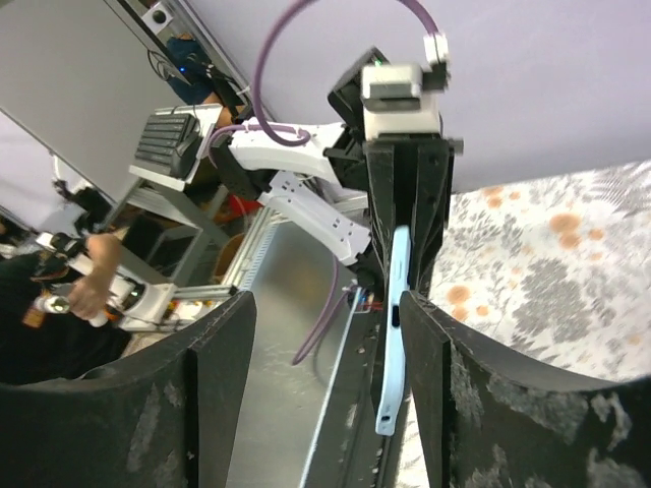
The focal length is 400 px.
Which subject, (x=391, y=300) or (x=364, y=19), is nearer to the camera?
(x=391, y=300)

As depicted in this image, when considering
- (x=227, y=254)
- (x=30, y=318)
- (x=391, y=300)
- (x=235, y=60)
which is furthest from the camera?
(x=227, y=254)

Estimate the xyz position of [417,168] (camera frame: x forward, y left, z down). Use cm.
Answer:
(30.6, -6.8, -6.2)

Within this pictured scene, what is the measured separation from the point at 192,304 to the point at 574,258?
934 millimetres

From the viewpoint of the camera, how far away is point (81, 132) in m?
2.083

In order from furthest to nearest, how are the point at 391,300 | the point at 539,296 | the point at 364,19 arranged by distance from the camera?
the point at 364,19 → the point at 539,296 → the point at 391,300

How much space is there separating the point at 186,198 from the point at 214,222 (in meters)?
0.331

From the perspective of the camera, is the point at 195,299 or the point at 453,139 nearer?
the point at 453,139

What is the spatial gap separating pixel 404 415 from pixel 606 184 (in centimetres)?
53.0

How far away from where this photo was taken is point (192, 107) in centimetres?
89.1

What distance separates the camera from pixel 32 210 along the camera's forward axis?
2.937 m

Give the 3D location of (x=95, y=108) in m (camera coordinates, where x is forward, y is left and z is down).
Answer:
(2.111, 1.255, -0.750)

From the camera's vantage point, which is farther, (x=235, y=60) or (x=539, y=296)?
(x=235, y=60)

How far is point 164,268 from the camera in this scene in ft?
8.978

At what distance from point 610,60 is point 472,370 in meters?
0.760

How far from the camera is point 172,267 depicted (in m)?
2.656

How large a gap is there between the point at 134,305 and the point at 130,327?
9.2cm

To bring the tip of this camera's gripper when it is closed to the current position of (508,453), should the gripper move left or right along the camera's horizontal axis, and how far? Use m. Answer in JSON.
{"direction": "right", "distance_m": 0.030}

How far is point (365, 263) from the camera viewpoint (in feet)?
2.220

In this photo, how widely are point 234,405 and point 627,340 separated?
60.0 centimetres

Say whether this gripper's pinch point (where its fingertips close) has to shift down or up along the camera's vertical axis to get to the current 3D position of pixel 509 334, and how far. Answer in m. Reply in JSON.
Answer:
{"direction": "down", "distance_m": 0.116}

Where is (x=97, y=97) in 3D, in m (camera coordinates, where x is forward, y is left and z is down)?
(2.112, 1.245, -0.811)

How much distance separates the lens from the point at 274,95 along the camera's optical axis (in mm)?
854

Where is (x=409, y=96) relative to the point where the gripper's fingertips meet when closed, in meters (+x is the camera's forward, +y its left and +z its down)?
(0.125, -0.057, -0.124)

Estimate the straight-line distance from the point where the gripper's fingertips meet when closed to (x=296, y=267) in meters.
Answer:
0.853

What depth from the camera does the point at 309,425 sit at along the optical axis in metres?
0.699

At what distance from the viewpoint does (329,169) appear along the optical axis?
48.2 centimetres
